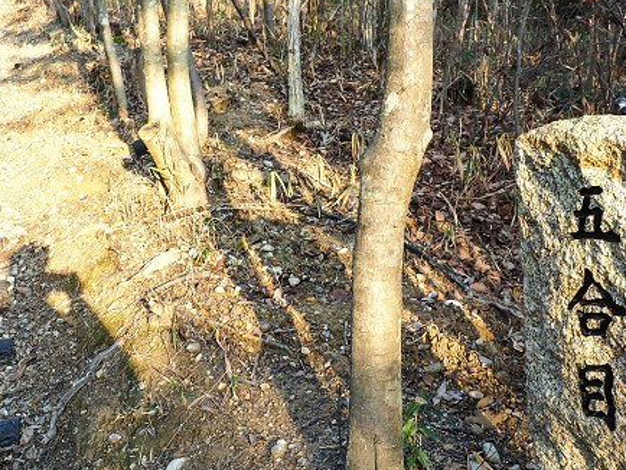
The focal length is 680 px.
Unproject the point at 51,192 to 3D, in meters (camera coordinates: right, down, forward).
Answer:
(-2.40, -0.38, 5.99)

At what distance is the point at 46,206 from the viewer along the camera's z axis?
5.83m

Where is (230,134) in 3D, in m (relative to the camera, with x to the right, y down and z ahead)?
(-0.86, -1.03, 6.87)

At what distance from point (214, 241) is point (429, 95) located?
2738 mm

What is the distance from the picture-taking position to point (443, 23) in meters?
7.94

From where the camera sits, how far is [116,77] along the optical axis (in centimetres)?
721

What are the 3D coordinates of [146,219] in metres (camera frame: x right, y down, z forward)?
(-1.27, -0.11, 5.07)

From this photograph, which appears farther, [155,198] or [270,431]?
[155,198]

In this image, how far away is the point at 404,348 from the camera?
12.0ft

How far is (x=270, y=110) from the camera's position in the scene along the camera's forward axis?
299 inches

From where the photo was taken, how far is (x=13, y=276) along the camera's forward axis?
5.07 meters

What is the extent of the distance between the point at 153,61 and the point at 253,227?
5.07ft

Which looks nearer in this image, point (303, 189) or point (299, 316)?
point (299, 316)

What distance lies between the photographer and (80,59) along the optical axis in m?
10.0

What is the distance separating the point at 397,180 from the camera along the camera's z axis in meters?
2.37

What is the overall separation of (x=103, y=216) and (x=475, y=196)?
3022 mm

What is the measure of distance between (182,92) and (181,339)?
6.62ft

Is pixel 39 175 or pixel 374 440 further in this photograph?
pixel 39 175

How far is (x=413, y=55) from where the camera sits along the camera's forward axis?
2.25 metres

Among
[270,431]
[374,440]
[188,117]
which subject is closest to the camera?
[374,440]

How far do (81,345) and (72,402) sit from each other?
44 centimetres

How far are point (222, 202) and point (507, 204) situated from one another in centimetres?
229

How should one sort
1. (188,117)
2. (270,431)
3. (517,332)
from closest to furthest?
(270,431), (517,332), (188,117)
